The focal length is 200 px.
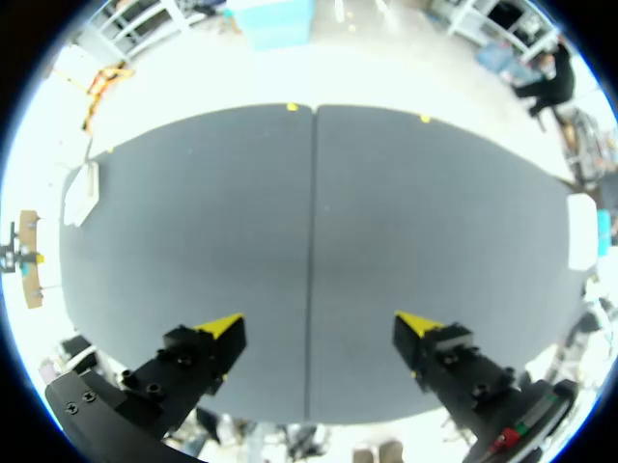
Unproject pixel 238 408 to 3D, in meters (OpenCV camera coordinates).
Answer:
(-0.183, 0.382, 0.323)

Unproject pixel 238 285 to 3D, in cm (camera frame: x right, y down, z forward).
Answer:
(-13.6, 7.6, 32.4)

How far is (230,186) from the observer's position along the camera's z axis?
1.067ft

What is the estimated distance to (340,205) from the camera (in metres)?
0.326

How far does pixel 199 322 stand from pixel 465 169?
616 millimetres

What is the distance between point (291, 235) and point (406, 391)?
1.327 ft

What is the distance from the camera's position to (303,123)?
0.327 metres

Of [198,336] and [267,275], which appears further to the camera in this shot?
[267,275]

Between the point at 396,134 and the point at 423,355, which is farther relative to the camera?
the point at 396,134

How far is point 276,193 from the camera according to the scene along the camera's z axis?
0.326 m

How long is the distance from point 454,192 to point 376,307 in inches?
10.41

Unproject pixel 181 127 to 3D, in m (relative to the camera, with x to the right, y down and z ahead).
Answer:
(-0.300, -0.245, 0.324)

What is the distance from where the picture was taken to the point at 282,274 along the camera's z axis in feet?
1.065

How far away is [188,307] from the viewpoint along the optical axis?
0.324m

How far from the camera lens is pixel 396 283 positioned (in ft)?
1.071

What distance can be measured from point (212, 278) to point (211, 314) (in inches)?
2.79

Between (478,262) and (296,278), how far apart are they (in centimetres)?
36.4

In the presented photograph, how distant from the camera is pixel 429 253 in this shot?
328mm

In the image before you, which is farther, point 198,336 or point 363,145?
point 363,145

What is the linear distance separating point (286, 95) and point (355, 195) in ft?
0.802

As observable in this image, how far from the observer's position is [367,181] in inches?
12.88
